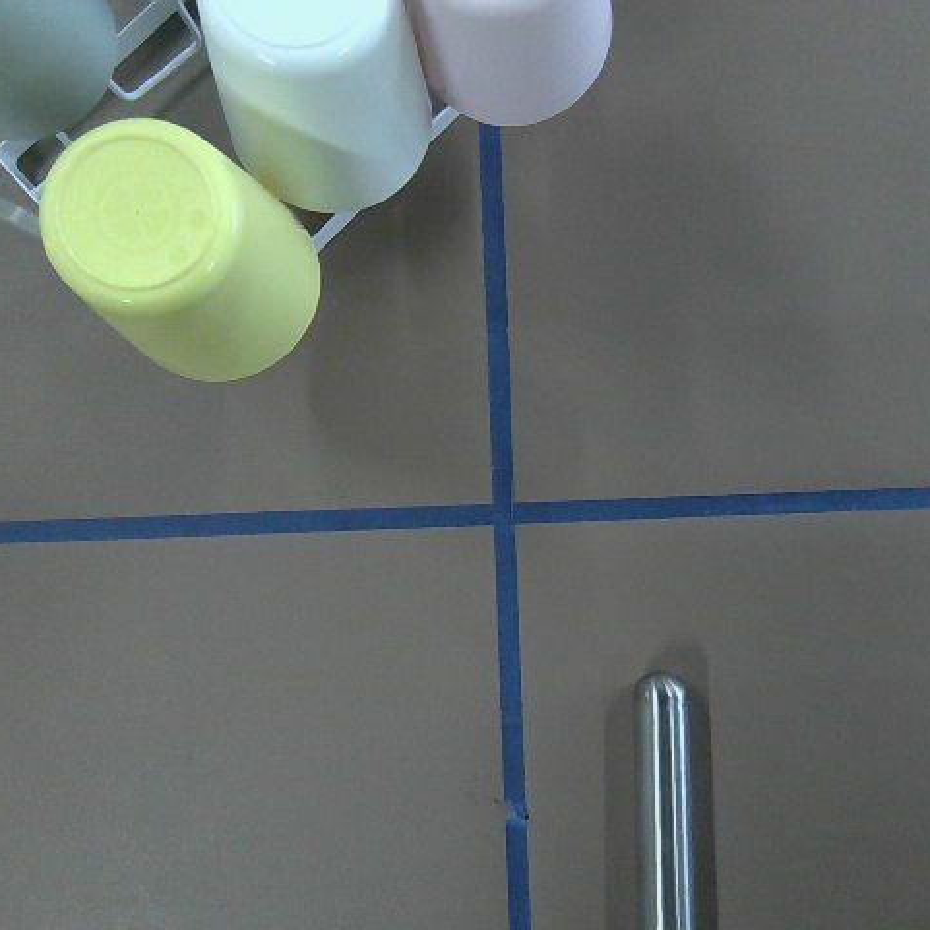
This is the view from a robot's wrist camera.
Looking at the cup at <169, 241>, how wide is it? In centimetres, please.
6.0 cm, roughly.
Quick one: depth of the cup at <169, 241>? In centimetres, please.
The depth is 25.4 cm.
So how long's the cup at <169, 241>? In centimetres, please.
around 9.4 cm
